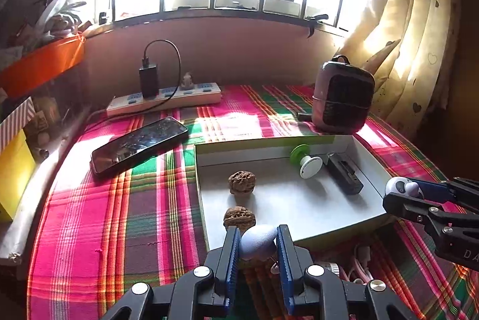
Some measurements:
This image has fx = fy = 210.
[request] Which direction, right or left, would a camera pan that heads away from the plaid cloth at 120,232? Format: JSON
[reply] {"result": "right"}
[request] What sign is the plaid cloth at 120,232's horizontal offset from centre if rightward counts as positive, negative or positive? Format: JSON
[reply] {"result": "negative"}
